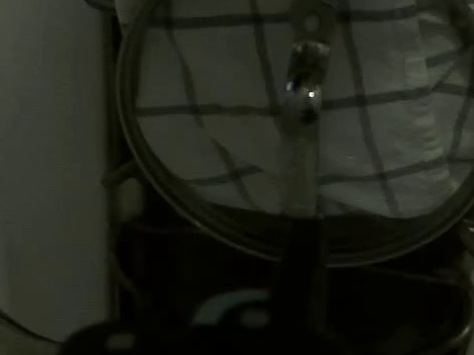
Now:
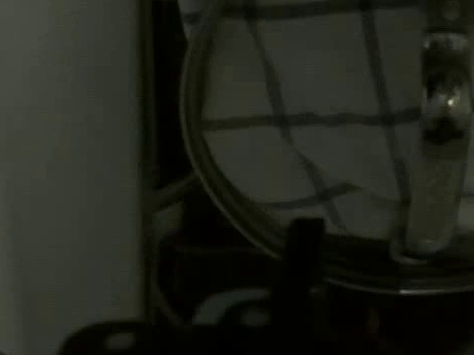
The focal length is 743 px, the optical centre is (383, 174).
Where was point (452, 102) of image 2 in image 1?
[312, 94]
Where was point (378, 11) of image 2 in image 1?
[266, 25]
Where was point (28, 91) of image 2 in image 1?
[17, 88]
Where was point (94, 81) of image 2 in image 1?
[69, 81]
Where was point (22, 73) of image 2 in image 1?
[13, 72]
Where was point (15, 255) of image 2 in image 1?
[4, 227]
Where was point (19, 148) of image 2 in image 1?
[9, 134]
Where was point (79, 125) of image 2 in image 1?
[57, 118]
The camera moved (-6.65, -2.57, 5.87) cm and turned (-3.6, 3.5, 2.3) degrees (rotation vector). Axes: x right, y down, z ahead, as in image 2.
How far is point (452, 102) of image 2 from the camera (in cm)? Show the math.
In image 1: (312, 94)
Lens distortion: small
Without the rotation = (312, 94) rotated by (3.6, -3.5, -2.3) degrees = (261, 49)
Parallax in x = 261 - 452 = -191 px
Pixels from centre = 261 - 383 = -122 px
Depth = (focal length * move right - pixels from centre * move ahead) / parallax = (743 * (-6.65) - (-122) * 5.87) / (-191) = (-4940.95 - (-716.14)) / (-191) = -4224.81 / (-191) = 22.1 cm
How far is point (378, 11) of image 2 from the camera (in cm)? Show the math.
In image 1: (266, 25)
Lens distortion: small
Without the rotation = (266, 25) rotated by (3.6, -3.5, -2.3) degrees = (210, -20)
Parallax in x = 210 - 378 = -168 px
Pixels from centre = 210 - 383 = -173 px
Depth = (focal length * move right - pixels from centre * move ahead) / parallax = (743 * (-6.65) - (-173) * 5.87) / (-168) = (-4940.95 - (-1015.51)) / (-168) = -3925.44 / (-168) = 23.4 cm
